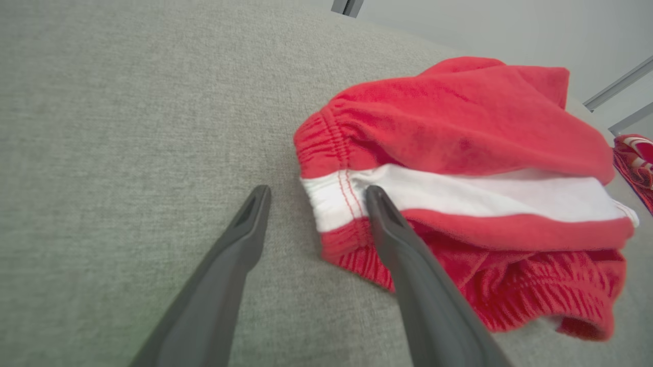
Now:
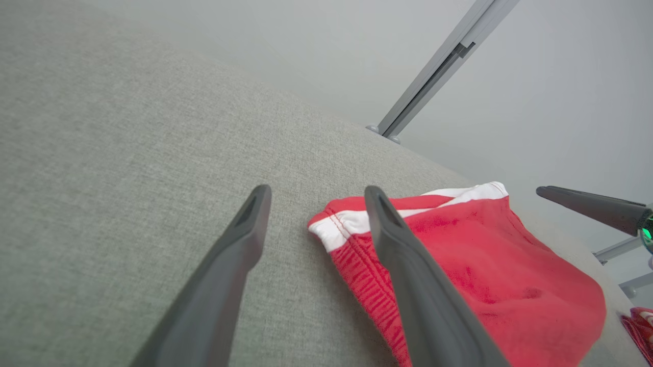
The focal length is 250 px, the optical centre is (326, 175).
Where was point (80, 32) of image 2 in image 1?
out of view
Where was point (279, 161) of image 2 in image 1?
[158, 44]
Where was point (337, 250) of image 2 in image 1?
moved
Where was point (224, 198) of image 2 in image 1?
[76, 96]
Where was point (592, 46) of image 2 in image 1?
out of view
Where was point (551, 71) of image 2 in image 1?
out of view
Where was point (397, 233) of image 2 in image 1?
on the gripper
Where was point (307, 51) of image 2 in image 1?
out of view
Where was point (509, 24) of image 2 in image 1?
out of view
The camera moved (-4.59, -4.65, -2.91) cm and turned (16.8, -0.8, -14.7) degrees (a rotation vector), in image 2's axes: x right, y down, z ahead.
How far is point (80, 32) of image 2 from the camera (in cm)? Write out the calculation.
In image 1: out of view, so can't triangulate
Depth ≈ 20.6 cm
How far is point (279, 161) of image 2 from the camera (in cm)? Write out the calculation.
In image 1: (158, 44)
Lens distortion: small
Corrected for the turn = (158, 44) rotated by (-16.8, 0.8, 14.7) degrees = (207, 95)
Disparity in x = 207 − 279 = -72 px
Pixels from centre = 207 − 326 = -119 px
Depth = (focal length × move right − pixels from centre × move ahead) ÷ disparity = (250 × (-4.59) − (-119) × (-2.91)) ÷ (-72) = (-1147.5 − 346.29) ÷ (-72) = -1493.79 ÷ (-72) = 20.7 cm
